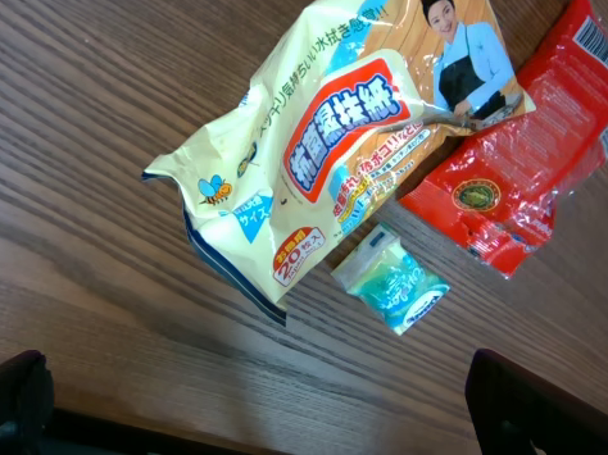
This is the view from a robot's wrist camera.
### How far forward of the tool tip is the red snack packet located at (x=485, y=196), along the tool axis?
18 centimetres.

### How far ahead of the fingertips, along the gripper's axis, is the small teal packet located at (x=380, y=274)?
16 centimetres.

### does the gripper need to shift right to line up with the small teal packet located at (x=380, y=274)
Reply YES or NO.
YES.

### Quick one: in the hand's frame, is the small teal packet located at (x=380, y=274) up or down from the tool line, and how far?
Down 8 centimetres.

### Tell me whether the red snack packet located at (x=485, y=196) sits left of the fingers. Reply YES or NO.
NO.

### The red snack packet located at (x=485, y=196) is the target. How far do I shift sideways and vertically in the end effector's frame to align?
Right 15 centimetres; down 3 centimetres.

